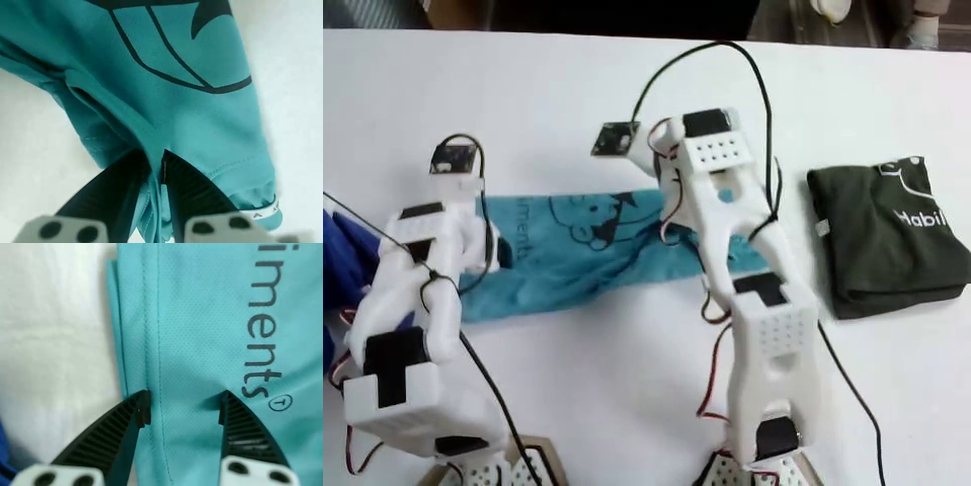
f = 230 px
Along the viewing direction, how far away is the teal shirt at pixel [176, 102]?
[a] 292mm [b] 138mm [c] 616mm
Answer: b
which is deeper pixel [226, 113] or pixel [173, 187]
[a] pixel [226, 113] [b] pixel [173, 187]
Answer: a
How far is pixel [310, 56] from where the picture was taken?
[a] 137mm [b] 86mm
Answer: a
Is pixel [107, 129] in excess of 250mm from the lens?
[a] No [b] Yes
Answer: a
